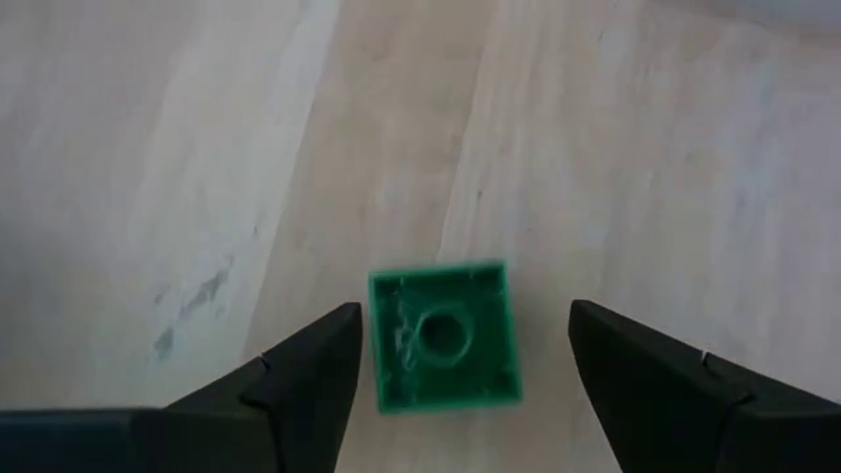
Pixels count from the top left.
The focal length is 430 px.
The camera is separated from the small green brick seen at (443, 337) by 4 inches.
